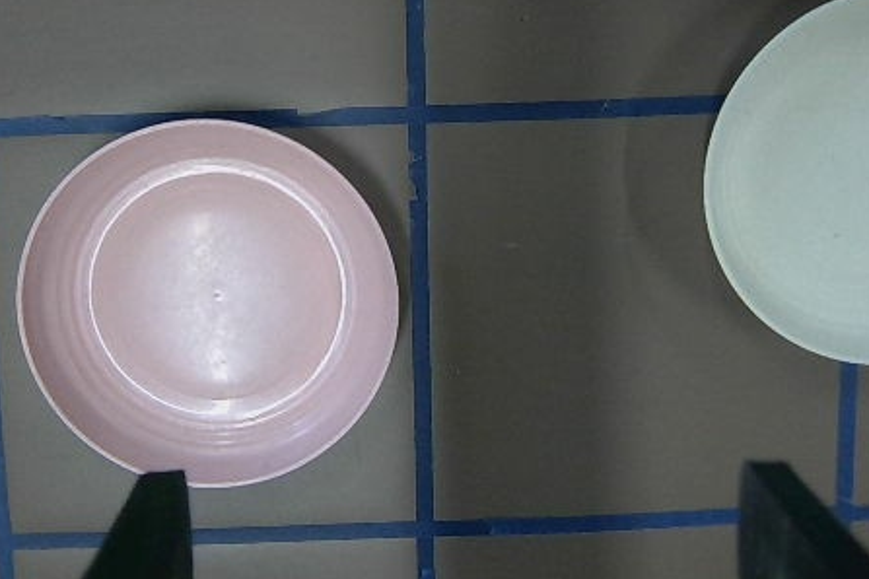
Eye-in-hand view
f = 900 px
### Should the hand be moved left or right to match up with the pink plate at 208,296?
My answer: left.

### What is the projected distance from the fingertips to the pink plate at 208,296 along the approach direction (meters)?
0.337 meters forward.

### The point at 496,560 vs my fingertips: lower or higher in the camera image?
The point at 496,560 is lower in the camera image.

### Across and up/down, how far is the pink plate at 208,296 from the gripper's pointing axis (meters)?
Move the gripper 0.113 meters left and 0.052 meters down.

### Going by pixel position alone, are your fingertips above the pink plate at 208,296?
No.

